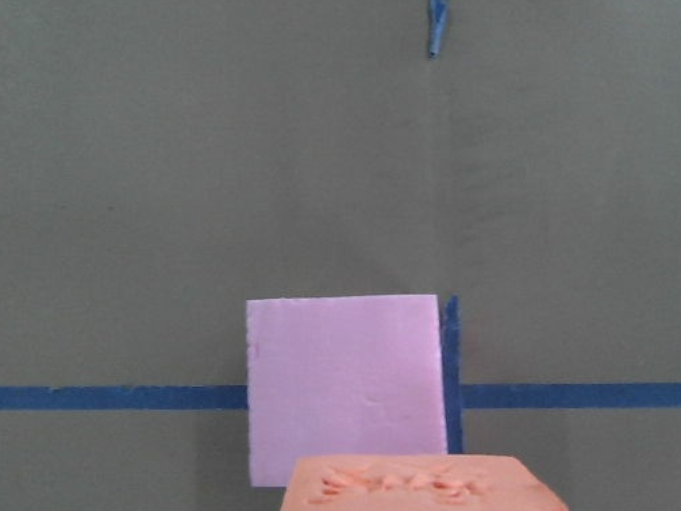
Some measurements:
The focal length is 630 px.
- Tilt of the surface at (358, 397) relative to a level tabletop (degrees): 1
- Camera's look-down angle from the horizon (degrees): 80
